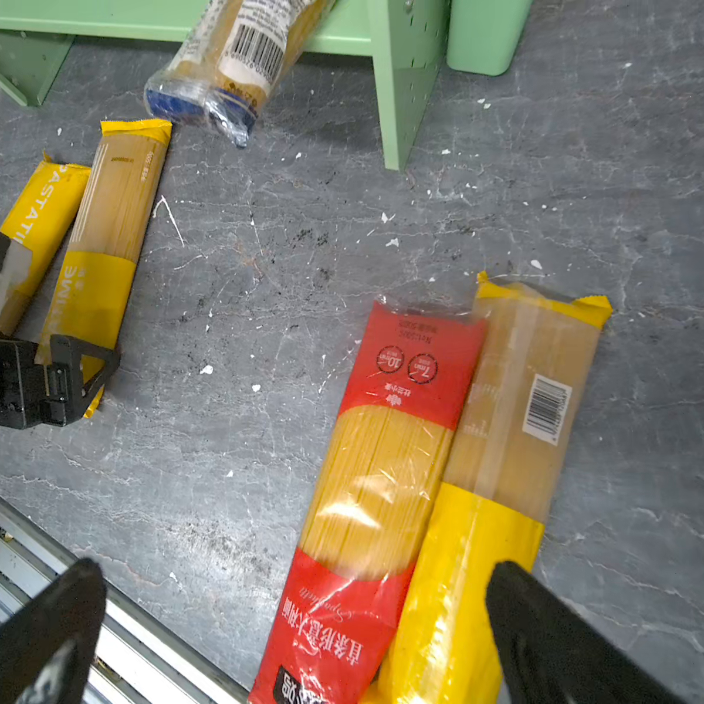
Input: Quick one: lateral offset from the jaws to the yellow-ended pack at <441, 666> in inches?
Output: 3.2 inches to the right or so.
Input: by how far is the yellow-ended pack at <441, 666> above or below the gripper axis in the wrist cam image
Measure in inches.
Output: 6.5 inches down in the wrist view.
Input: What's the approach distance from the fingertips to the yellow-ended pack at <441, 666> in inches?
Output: Roughly 2.6 inches ahead of the tips.
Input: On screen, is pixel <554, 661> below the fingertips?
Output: Yes.
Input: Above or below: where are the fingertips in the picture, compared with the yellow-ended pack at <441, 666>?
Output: The fingertips appear above the yellow-ended pack at <441, 666> in the picture.
